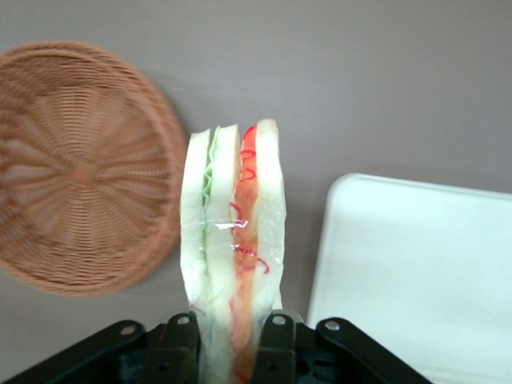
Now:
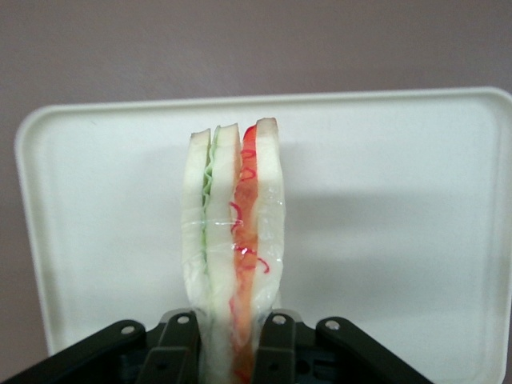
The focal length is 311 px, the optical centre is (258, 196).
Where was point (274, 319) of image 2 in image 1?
on the gripper
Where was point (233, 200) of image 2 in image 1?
moved
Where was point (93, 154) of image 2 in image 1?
[368, 203]
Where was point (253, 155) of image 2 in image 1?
moved
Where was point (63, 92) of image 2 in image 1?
[361, 164]
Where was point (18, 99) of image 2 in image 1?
[333, 163]
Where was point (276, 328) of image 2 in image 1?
on the gripper
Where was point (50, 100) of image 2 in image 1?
[351, 167]
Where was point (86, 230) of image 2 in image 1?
[349, 246]
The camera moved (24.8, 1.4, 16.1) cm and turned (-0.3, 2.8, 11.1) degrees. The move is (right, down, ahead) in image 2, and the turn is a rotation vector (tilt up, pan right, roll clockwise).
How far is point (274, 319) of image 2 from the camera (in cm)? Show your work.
In image 1: it moves with the camera, so can't triangulate
Depth ≈ 11.8 cm
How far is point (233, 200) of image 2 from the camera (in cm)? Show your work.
In image 1: it moved, so can't triangulate
Depth ≈ 13.0 cm
